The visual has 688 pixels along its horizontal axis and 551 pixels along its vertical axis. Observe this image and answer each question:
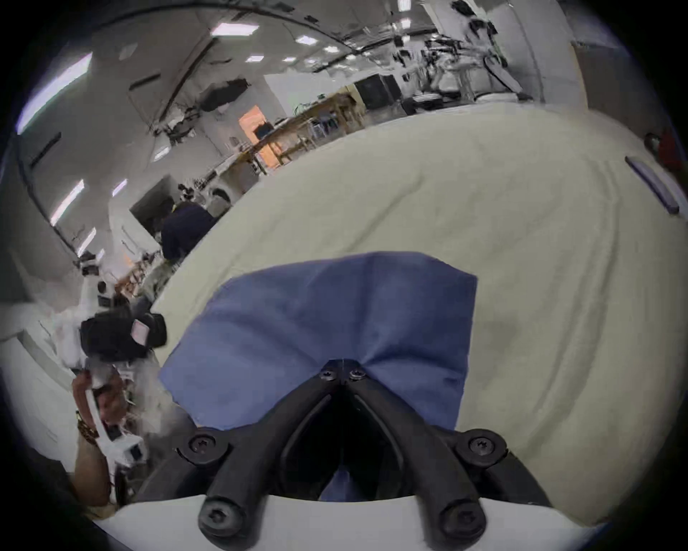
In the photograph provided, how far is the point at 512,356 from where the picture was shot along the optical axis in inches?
3.30

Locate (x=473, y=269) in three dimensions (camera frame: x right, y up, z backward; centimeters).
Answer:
(9.8, 0.5, -13.3)

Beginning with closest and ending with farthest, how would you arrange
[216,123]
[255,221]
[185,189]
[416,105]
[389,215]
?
1. [389,215]
2. [255,221]
3. [416,105]
4. [185,189]
5. [216,123]

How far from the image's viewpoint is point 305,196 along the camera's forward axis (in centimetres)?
42.4

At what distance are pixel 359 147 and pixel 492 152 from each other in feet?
1.394

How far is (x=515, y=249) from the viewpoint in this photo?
0.123 m

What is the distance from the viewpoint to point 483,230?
15.0 centimetres

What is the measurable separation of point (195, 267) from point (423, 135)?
2.588 feet

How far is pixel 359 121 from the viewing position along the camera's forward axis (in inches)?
73.65

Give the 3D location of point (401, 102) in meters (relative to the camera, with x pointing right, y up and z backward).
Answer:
(0.974, 2.940, -2.525)

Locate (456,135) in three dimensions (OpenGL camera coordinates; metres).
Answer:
(0.240, 0.299, -0.323)

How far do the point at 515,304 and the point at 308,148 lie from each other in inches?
133.55

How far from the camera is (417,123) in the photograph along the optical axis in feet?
1.701

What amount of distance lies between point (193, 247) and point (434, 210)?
1555 mm

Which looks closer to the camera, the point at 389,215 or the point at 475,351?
the point at 475,351

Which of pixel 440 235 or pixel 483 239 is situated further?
pixel 440 235

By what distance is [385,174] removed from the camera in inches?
12.32

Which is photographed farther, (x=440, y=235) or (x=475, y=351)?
(x=440, y=235)

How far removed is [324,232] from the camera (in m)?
0.269

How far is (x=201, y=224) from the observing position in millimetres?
1220

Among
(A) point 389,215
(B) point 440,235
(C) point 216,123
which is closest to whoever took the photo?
(B) point 440,235

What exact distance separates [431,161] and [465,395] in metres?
0.325

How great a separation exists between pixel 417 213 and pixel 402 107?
12.246ft
